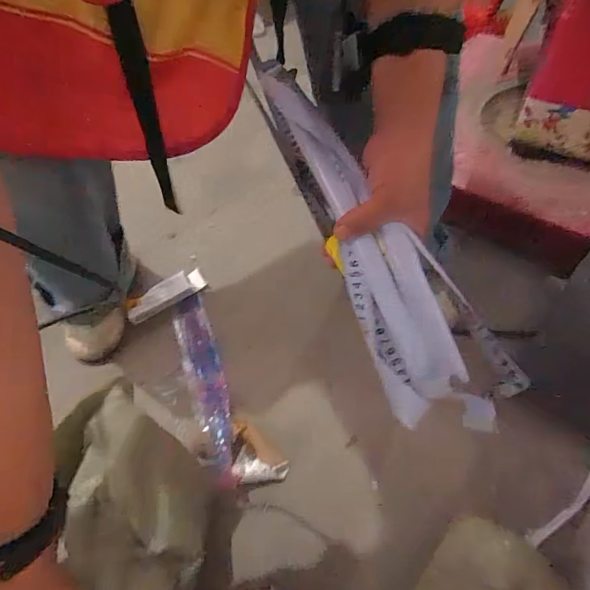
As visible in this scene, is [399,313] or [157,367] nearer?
[399,313]

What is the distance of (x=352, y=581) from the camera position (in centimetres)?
52.2

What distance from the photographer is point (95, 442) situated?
46.2 cm

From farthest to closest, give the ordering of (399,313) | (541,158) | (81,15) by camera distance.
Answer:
(541,158) > (81,15) > (399,313)

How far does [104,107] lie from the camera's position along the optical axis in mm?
440

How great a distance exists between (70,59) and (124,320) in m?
0.444

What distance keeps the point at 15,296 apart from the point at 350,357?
0.497m

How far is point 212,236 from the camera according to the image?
85.2 cm

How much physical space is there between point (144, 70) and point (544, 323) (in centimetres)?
74.2

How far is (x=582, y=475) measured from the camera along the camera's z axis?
0.556 metres

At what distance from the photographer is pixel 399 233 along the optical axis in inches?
13.97

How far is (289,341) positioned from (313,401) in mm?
122

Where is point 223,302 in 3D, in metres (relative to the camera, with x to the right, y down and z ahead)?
(-0.137, 0.015, 0.808)

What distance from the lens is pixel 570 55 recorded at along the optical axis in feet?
2.075

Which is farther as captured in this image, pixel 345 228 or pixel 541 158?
pixel 541 158

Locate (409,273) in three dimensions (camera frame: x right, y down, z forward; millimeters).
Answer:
(92, -17, 338)

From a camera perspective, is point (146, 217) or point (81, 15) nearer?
point (81, 15)

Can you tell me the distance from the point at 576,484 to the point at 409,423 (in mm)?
414

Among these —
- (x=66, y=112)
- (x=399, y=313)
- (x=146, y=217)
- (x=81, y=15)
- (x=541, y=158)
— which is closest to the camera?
(x=399, y=313)

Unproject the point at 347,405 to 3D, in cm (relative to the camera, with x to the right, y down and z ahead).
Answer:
(7.9, 16.8, 63.9)

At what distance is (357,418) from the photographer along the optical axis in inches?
24.64

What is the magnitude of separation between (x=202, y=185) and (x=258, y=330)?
33.2cm

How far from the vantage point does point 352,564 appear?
21.01 inches
